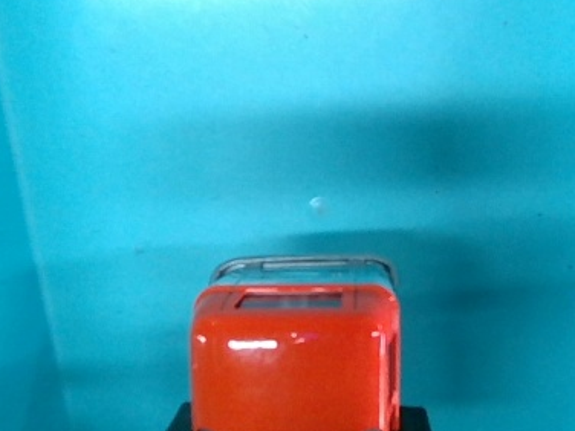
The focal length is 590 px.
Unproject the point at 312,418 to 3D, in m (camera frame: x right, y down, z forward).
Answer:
(0.005, 0.043, 0.124)

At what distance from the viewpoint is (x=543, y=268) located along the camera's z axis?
0.700 ft

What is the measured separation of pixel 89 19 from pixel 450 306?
0.16m

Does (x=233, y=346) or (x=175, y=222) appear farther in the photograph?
(x=175, y=222)

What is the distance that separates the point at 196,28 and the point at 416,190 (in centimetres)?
9.4

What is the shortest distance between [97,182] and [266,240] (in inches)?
2.55

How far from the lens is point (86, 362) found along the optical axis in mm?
241

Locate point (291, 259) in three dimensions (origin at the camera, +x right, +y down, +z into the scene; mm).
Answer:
(2, 14, 191)

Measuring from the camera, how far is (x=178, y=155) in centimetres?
21.6

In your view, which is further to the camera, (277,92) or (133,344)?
(133,344)

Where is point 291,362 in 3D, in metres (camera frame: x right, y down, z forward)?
(0.001, 0.031, 0.123)

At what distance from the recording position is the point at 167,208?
0.727ft

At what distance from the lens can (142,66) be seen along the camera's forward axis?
0.21 metres

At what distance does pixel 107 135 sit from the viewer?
21.7cm

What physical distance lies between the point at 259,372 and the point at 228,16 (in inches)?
5.01

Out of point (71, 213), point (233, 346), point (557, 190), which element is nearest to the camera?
point (233, 346)

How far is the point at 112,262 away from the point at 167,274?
0.83 inches

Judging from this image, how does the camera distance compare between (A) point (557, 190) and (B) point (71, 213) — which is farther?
(B) point (71, 213)

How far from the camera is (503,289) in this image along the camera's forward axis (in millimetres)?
217

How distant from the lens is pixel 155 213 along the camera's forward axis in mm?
222

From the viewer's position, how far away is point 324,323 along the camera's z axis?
0.401ft

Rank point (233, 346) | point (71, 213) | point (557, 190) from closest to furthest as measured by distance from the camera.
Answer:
point (233, 346) → point (557, 190) → point (71, 213)
